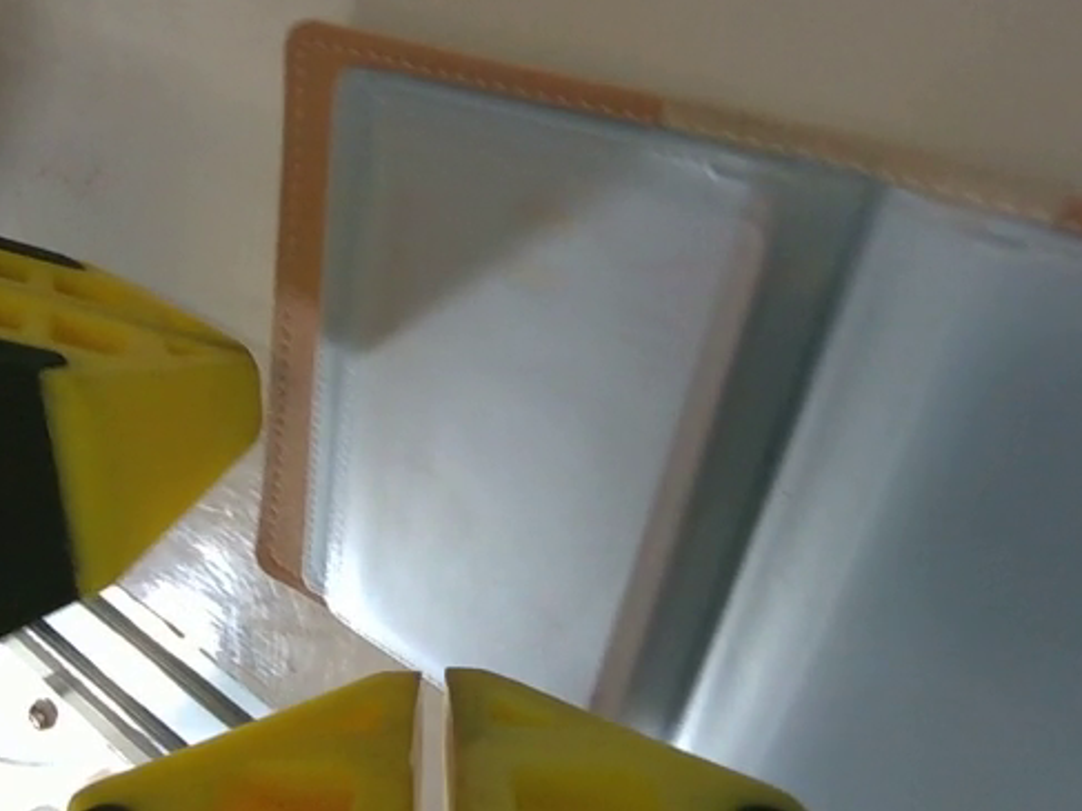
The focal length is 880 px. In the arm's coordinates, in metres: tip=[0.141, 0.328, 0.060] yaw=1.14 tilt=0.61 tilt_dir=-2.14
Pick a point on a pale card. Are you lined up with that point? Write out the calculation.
Pale card: pixel (583, 427)
Spot straight below the gripper: (586, 559)
Offset right in the image ≈ -0.002 m
Offset up in the image ≈ 0.020 m
Image right, in the arm's axes = (cos(yaw), sin(yaw)) = (cos(1.14), sin(1.14)) = (0.418, 0.909)
Image up, in the arm's axes = (-sin(yaw), cos(yaw)) = (-0.909, 0.418)
Move = offset right × image right + offset up × image up = -0.002 × (0.418, 0.909) + 0.020 × (-0.909, 0.418) = (-0.019, 0.007) m
Goal = tip + move = (0.141, 0.328) + (-0.019, 0.007) = (0.122, 0.335) m
Distance to move = √((-0.019)² + 0.007²) = 0.02025 m
Lined up (within 0.02 m)? 0.02025 ≥ 0.02, so no
